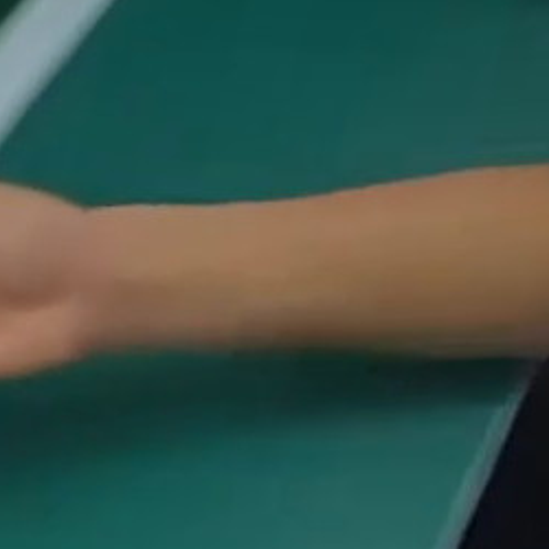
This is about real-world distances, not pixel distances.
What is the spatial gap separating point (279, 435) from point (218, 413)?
0.030m

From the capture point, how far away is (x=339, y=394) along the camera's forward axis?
607 mm

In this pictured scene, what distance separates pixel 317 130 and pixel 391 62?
5.6 cm

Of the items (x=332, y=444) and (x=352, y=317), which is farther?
(x=332, y=444)

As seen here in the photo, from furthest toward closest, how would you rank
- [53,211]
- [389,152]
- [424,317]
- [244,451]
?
[389,152] > [244,451] > [424,317] > [53,211]

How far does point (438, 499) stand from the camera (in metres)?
0.624

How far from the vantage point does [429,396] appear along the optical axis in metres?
0.609

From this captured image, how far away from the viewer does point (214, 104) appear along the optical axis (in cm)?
75.0

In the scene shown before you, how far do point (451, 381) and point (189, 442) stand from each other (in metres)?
0.120

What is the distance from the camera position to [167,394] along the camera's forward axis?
0.595 meters

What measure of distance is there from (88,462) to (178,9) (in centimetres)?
28.2

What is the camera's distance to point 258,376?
599mm

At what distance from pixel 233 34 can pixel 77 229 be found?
28.2cm

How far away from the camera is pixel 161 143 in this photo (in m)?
0.748

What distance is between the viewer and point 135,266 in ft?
1.668

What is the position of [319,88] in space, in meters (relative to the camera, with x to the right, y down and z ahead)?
(0.025, -0.104, 0.748)

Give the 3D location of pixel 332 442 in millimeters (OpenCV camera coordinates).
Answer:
(26, 76, 614)

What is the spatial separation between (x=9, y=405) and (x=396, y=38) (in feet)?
1.013

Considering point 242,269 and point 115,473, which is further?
point 115,473

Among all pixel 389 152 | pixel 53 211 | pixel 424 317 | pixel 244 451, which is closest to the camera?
pixel 53 211

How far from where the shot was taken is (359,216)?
550mm

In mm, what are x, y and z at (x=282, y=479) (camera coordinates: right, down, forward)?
(3, 93, 616)
